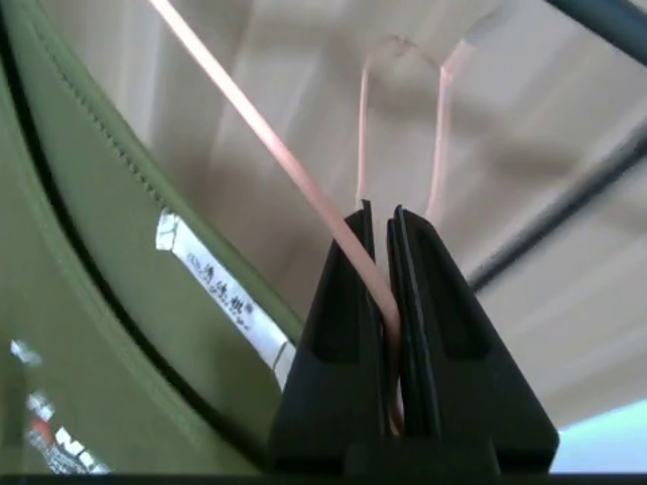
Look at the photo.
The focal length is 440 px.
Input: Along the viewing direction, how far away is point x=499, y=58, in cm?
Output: Approximately 50.7 cm
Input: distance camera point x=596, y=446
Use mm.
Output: Approximately 987 mm
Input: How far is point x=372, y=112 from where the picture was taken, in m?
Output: Approximately 0.597 m
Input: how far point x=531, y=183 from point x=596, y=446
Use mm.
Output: Approximately 736 mm
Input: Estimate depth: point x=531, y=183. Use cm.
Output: Approximately 66.3 cm
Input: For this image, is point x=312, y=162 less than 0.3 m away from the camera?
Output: Nope
